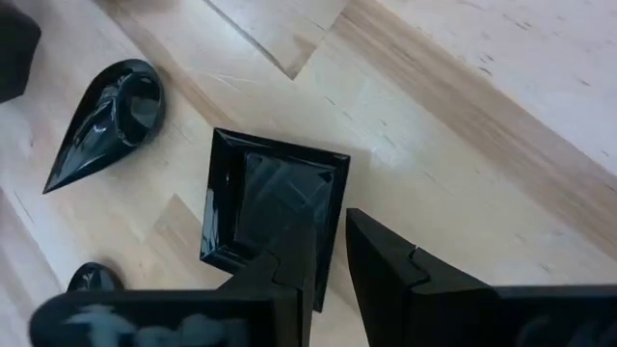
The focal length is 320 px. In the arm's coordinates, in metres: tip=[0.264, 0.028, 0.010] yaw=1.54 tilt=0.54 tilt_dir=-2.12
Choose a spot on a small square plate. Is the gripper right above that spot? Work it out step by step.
Small square plate: pixel (270, 201)
Going straight down, the gripper lands at: (355, 213)
Gap right in the picture ≈ -0.039 m
Gap up in the picture ≈ 0.002 m
Picture right, in the arm's axes = (cos(yaw), sin(yaw)) = (cos(1.54), sin(1.54)) = (0.031, 1.000)
Picture up, in the arm's axes = (-sin(yaw), cos(yaw)) = (-1.000, 0.031)
Move = gap right * picture right + gap up * picture up = -0.039 * (0.031, 1.000) + 0.002 * (-1.000, 0.031) = (-0.003, -0.039) m
Target = tip + move = (0.264, 0.028) + (-0.003, -0.039) = (0.261, -0.011) m
Length of the move = sqrt((-0.003)^2 + (-0.039)^2) = 0.039 m
Lined up (within 0.02 m)? 0.039 >= 0.02, so no
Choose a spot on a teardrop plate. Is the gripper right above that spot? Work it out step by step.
Teardrop plate: pixel (105, 121)
Going straight down, the gripper lands at: (355, 213)
Gap right in the picture ≈ -0.132 m
Gap up in the picture ≈ 0.039 m
Picture right, in the arm's axes = (cos(yaw), sin(yaw)) = (cos(1.54), sin(1.54)) = (0.031, 1.000)
Picture up, in the arm's axes = (-sin(yaw), cos(yaw)) = (-1.000, 0.031)
Move = gap right * picture right + gap up * picture up = -0.132 * (0.031, 1.000) + 0.039 * (-1.000, 0.031) = (-0.043, -0.131) m
Target = tip + move = (0.264, 0.028) + (-0.043, -0.131) = (0.221, -0.103) m
Length of the move = sqrt((-0.043)^2 + (-0.131)^2) = 0.138 m
Lined up (within 0.02 m)? 0.138 >= 0.02, so no
